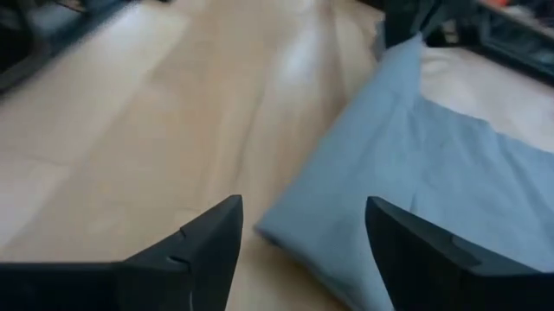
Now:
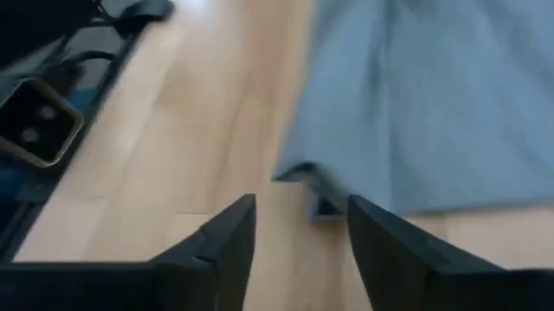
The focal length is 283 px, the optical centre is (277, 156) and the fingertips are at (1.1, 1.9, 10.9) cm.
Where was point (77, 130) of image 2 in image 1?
[37, 57]
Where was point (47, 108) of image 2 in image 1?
[12, 12]
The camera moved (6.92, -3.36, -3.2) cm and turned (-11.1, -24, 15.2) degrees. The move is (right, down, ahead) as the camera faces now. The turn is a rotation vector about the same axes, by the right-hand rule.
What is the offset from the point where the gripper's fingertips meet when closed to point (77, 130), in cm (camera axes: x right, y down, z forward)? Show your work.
In image 1: (37, 57)
Lens distortion: small
Without the rotation = (37, 57) rotated by (11.1, 24, -15.2) degrees = (166, 65)
Shift in x = 166 - 77 = 89 px
Pixels from centre = 166 - 277 = -111 px
Depth = (focal length × move right - pixels from centre × move ahead) / shift = (283 × 6.92 - (-111) × (-3.2)) / 89 = (1958.36 - 355.2) / 89 = 1603.16 / 89 = 18.0 cm
Right of the camera ≈ -12.9 cm
Down from the camera ≈ -1.7 cm
Offset = (right, down, depth) - fingertips = (-12.9, -1.7, 18.0) - (1.1, 1.9, 10.9) = (-14.0, -3.6, 7.1) cm
Between the fingers? no
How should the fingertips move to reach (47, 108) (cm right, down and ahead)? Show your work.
In image 1: (12, 12)
Lens distortion: small
Without the rotation = (12, 12) rotated by (11.1, 24, -15.2) degrees = (139, 36)
Shift in x = 139 - 47 = 92 px
Pixels from centre = 139 - 277 = -138 px
Depth = (focal length × move right - pixels from centre × move ahead) / shift = (283 × 6.92 - (-138) × (-3.2)) / 92 = (1958.36 - 441.6) / 92 = 1516.76 / 92 = 16.5 cm
Right of the camera ≈ -13.6 cm
Down from the camera ≈ -2.9 cm
Offset = (right, down, depth) - fingertips = (-13.6, -2.9, 16.5) - (1.1, 1.9, 10.9) = (-14.7, -4.8, 5.6) cm
Between the fingers? no
